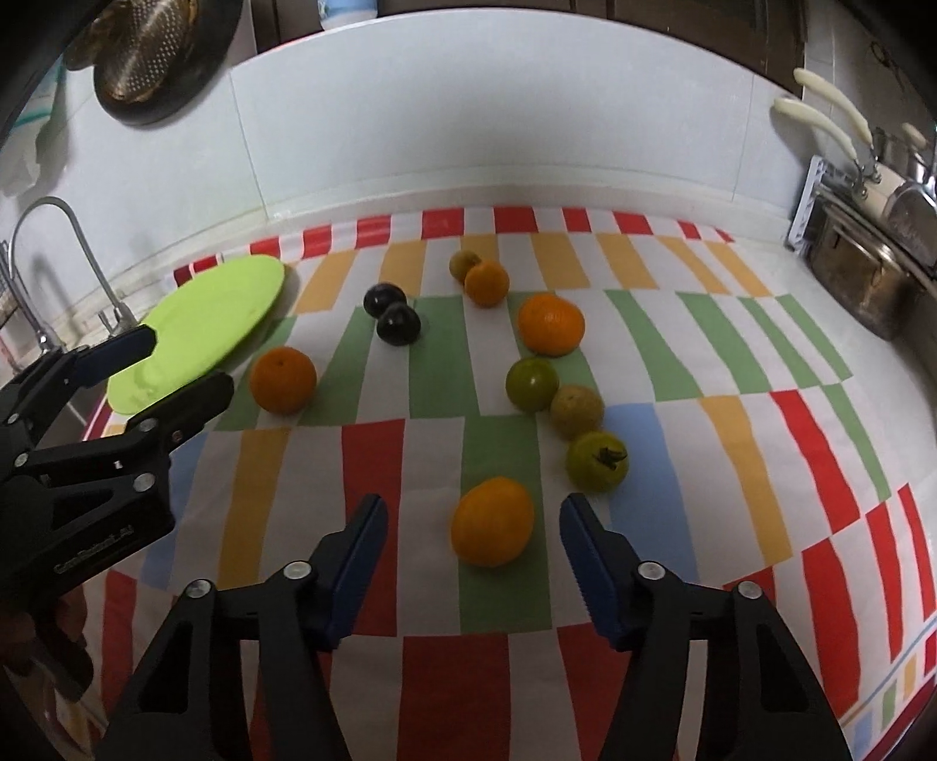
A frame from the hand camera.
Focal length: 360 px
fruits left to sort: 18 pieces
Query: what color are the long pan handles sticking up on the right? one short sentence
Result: the pan handles are a creamy white.
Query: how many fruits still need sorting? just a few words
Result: 18 pieces left
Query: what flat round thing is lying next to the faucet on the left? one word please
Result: plate
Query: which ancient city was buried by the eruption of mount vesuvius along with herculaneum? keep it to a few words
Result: pompeii
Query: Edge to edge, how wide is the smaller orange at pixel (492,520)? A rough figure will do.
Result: 3 cm.
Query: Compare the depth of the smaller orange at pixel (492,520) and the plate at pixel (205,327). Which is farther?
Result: The plate.
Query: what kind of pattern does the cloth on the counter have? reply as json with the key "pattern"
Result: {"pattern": "colorful stripes"}
